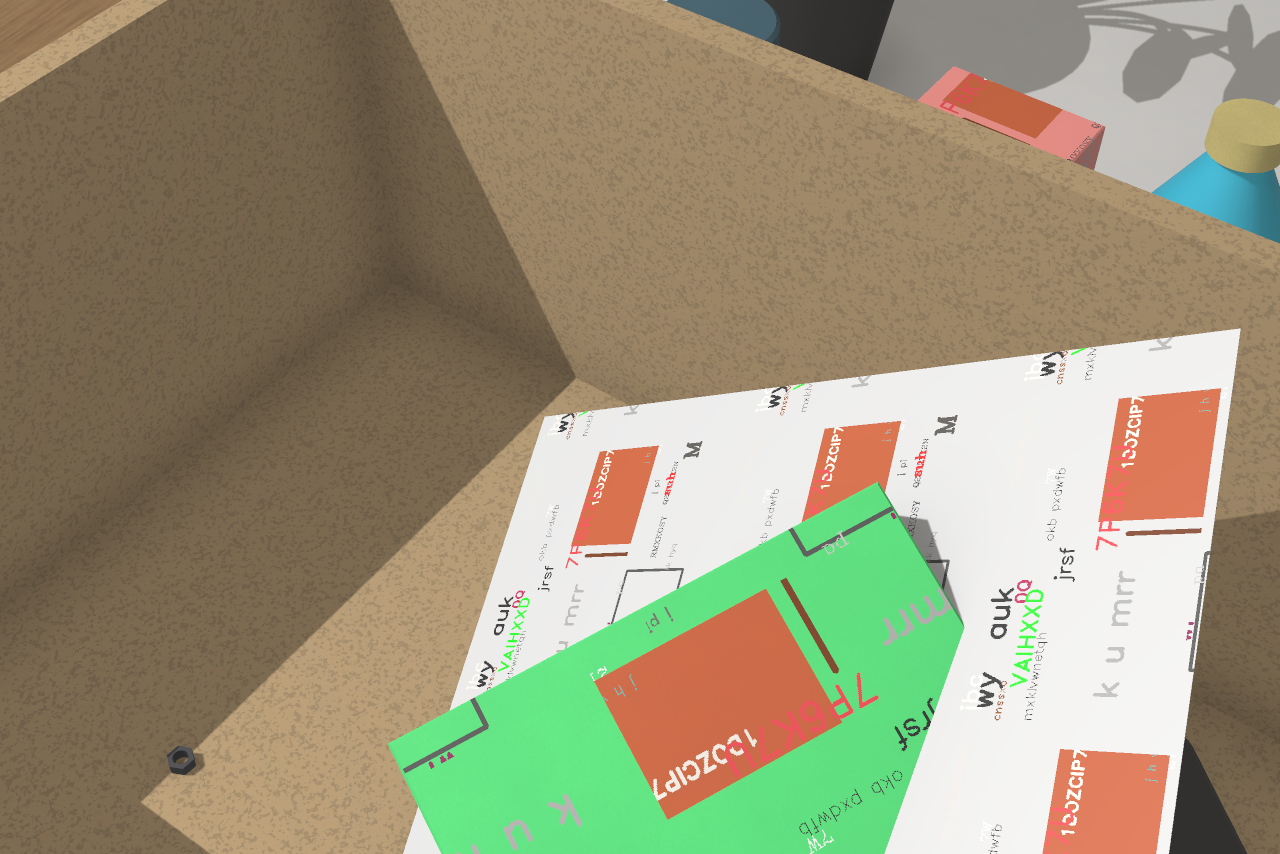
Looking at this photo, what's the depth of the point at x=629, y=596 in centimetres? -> 59.0
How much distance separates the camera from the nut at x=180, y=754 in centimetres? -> 63.8
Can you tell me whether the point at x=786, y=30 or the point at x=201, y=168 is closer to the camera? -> point at x=201, y=168
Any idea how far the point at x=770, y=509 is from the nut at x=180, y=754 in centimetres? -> 26.0
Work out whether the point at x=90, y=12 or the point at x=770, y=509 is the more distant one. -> point at x=90, y=12
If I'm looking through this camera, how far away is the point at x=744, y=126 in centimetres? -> 61.2
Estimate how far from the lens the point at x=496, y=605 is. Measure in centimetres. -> 63.7
